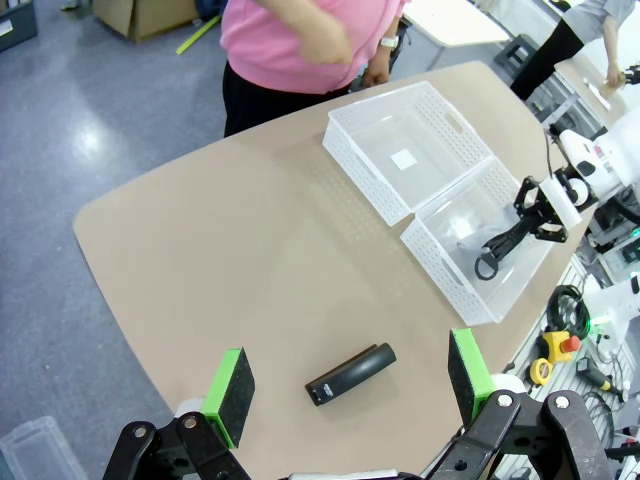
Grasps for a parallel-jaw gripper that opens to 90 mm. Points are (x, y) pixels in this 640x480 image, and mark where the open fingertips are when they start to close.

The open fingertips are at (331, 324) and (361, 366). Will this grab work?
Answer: No

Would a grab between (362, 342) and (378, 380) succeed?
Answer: Yes

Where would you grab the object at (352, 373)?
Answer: [[338, 358], [356, 390]]

